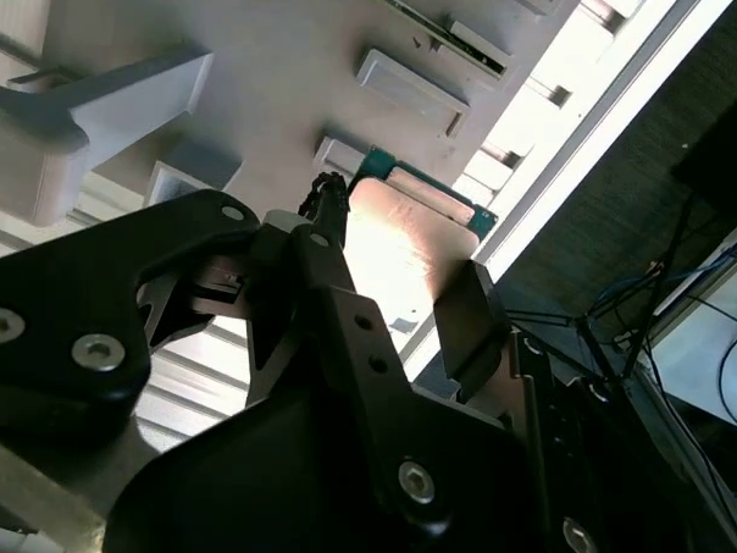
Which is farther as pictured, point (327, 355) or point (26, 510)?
point (327, 355)

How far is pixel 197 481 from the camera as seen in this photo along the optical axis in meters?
0.059

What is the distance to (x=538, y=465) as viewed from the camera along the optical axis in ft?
0.261

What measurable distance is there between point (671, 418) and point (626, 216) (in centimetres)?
47.8

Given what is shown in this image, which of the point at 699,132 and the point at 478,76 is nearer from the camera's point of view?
the point at 478,76

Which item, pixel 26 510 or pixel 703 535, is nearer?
pixel 26 510

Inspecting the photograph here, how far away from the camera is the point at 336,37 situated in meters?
0.232

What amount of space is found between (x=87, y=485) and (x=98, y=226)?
47 mm

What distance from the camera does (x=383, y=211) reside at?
0.143 meters

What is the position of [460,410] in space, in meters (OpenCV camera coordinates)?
(0.017, 0.025, 0.092)

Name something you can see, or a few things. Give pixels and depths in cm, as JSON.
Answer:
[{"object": "grey fixture", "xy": [270, 60], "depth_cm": 23.9}, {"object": "cpu", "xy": [405, 249], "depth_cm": 15.0}]

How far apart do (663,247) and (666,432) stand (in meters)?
0.457

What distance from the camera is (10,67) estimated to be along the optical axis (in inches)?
9.83

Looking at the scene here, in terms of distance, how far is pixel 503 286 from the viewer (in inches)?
51.20

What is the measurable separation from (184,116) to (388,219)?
16.5cm

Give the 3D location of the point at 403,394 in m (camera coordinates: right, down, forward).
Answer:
(0.006, 0.019, 0.078)

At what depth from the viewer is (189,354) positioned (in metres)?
0.349

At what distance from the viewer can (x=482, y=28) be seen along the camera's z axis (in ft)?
0.746
